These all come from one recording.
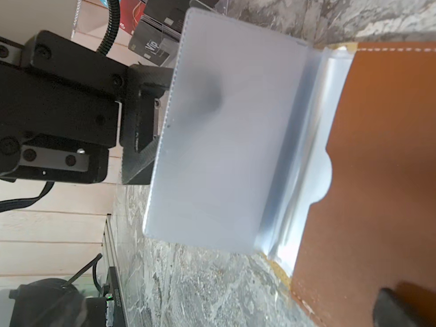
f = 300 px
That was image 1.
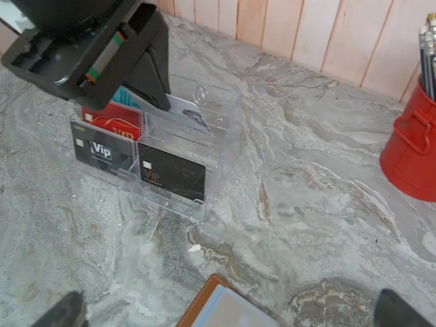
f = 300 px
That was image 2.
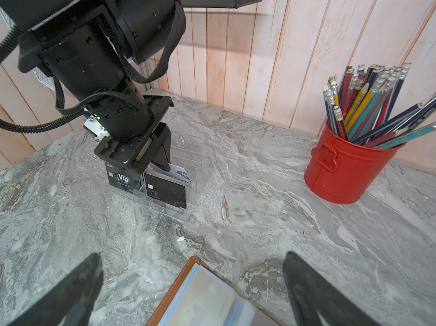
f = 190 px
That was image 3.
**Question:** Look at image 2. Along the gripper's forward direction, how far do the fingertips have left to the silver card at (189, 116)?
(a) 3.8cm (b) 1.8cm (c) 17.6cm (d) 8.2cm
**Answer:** c

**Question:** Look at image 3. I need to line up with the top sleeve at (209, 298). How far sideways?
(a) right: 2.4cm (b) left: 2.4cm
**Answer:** a

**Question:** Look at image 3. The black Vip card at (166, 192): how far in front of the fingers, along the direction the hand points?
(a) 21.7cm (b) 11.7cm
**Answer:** a

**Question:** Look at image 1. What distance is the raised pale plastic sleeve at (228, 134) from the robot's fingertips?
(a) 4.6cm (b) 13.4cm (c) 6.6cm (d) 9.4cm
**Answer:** c

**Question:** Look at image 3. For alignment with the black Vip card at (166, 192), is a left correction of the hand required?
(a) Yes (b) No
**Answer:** a

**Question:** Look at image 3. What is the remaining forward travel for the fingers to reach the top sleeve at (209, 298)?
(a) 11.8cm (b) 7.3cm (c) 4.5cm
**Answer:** b

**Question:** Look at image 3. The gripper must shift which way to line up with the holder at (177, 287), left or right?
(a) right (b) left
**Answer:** b

